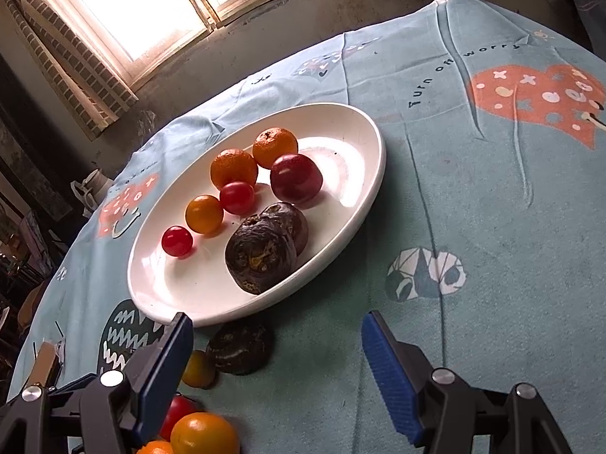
(1) With focus locked on the dark purple fruit near <240, 348>, does the red tomato near <238, 197> sit behind the focus or in front of the focus?
[1] in front of the focus
[2] behind the focus
Solution: [2]
(2) First claim: the dark purple fruit near <240, 348> is not nearer the camera than the red tomato near <238, 197>. Second claim: the red tomato near <238, 197> is not nearer the camera than the dark purple fruit near <240, 348>. Which is mistaken, the first claim or the second claim?
[1] the second claim
[2] the first claim
Solution: [2]
